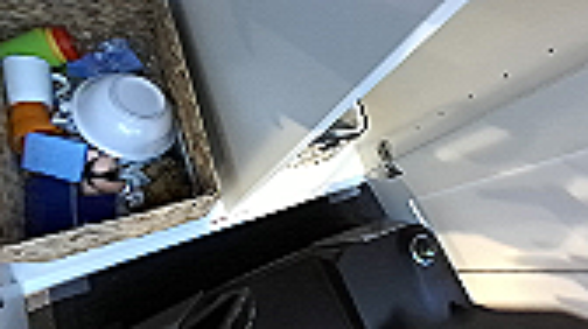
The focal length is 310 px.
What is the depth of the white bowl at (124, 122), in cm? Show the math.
True size ≈ 14.7 cm
Opposite edges: (124, 75), (124, 159)
Size in the image = 159 - 75 = 84 px
Depth = focal length · true size / size in the image = 310 · 14.7 / 84 = 54.2 cm
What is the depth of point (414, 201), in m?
0.752
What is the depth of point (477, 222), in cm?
63.4
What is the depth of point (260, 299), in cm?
52.4
